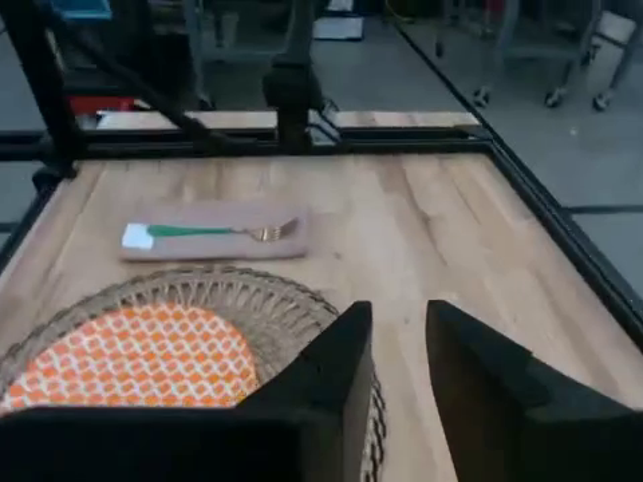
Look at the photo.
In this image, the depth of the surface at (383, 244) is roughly 60.0 centimetres.
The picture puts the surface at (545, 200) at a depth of 67.2 centimetres.
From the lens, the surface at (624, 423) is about 3.7 centimetres away.
